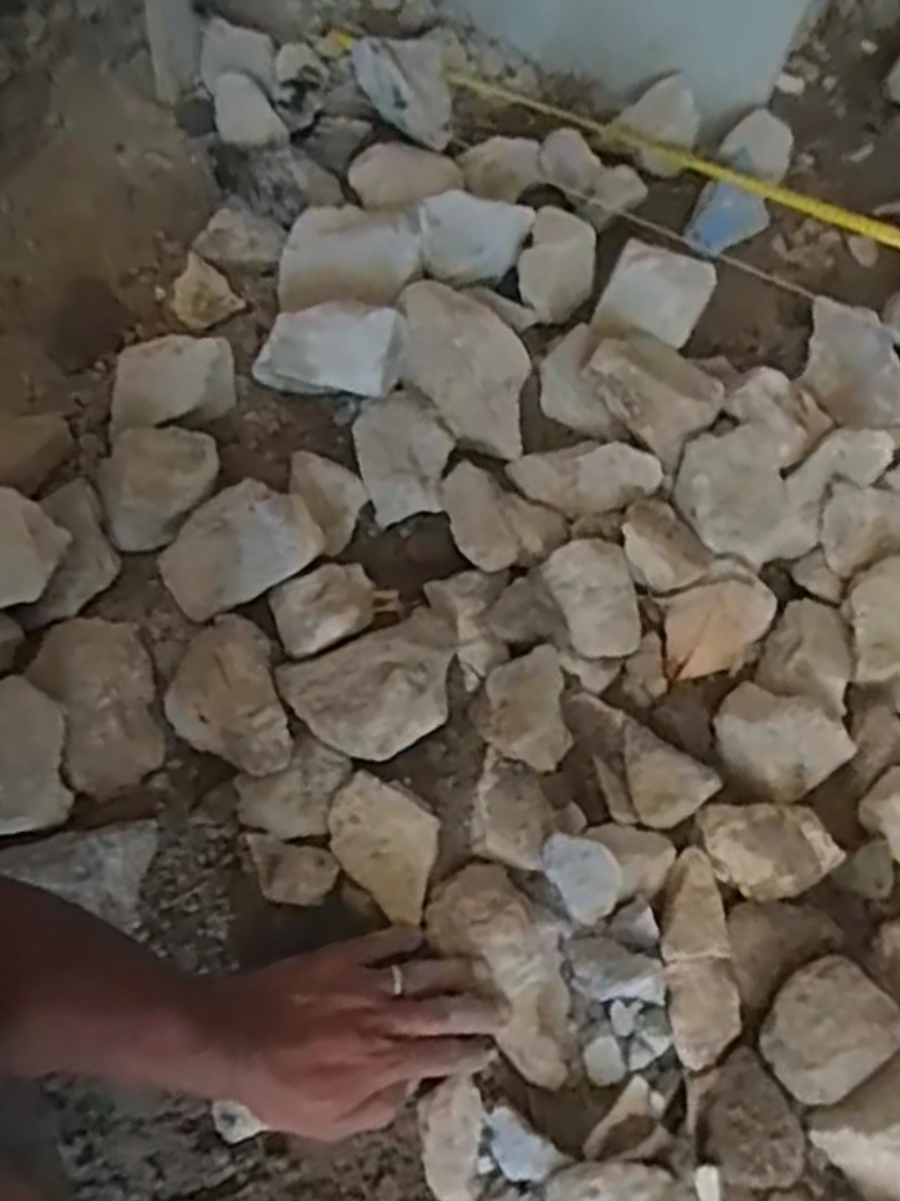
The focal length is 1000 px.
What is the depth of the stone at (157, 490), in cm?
74.1
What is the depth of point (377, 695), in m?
0.644
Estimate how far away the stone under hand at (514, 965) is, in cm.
60.7
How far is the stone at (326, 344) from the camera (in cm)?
77.6
